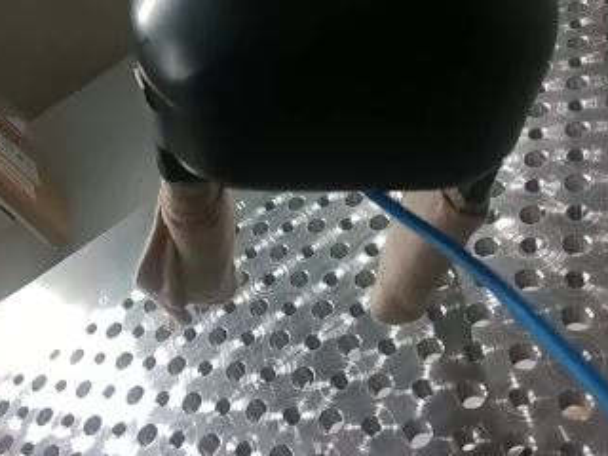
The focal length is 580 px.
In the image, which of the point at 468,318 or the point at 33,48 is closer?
the point at 468,318

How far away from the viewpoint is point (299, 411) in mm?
194

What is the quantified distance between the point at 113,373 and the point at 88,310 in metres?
0.046

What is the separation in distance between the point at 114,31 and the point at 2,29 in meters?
0.392

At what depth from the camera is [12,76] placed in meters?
2.074

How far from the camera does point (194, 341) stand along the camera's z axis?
0.233m

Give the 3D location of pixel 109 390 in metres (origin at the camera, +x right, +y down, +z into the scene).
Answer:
(-0.080, 0.067, 0.233)

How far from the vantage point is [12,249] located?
139.1cm

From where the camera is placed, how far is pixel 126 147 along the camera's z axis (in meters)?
1.775

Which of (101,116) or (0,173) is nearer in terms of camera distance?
(0,173)

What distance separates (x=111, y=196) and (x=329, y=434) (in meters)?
1.544

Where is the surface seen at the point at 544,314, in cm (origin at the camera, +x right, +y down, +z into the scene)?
(7.5, 2.7, 18.4)

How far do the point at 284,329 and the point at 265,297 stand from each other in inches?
0.77

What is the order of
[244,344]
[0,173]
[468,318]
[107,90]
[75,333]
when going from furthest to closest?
[107,90], [0,173], [75,333], [244,344], [468,318]

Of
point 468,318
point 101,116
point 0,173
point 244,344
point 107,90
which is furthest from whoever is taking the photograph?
point 107,90

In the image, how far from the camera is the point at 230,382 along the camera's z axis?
212 millimetres

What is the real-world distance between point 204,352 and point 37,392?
0.273 feet

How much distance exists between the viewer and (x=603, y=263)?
0.188 metres

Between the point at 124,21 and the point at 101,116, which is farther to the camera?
the point at 124,21

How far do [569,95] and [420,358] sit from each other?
13.0 centimetres

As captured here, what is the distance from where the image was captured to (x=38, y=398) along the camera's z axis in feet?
0.802

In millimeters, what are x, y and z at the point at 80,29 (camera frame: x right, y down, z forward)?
(-822, -731, 2124)

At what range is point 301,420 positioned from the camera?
192 millimetres
